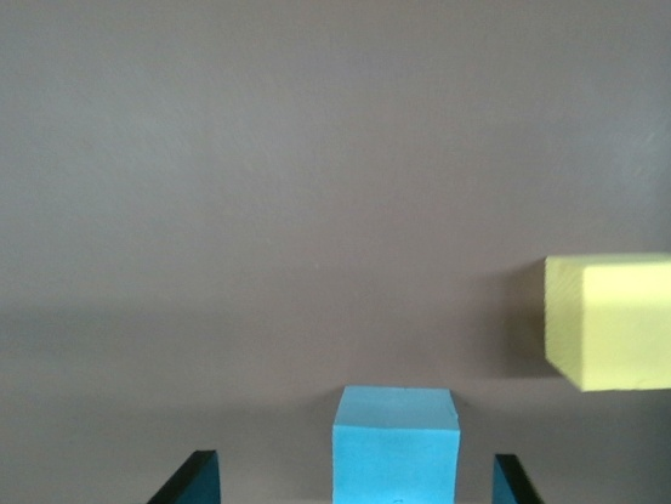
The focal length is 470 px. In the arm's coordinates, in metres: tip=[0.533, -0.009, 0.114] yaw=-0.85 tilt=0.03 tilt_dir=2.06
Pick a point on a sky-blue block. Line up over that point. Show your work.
Sky-blue block: at (394, 436)
Spot straight below the gripper: (376, 374)
Error right in the image ~ 0.012 m
Error up in the image ~ -0.014 m
Image right, in the arm's axes = (cos(yaw), sin(yaw)) = (cos(-0.85), sin(-0.85)) = (0.660, -0.751)
Image up, in the arm's axes = (-sin(yaw), cos(yaw)) = (0.751, 0.660)
Move = error right * image right + error up * image up = 0.012 * (0.660, -0.751) + (-0.014) * (0.751, 0.660) = (-0.003, -0.018) m
New position = tip + move = (0.533, -0.009) + (-0.003, -0.018) = (0.530, -0.027) m
Length of the move = sqrt((-0.003)**2 + (-0.018)**2) = 0.018 m
Lined up before moving (within 0.02 m)? 0.018 < 0.02, so yes
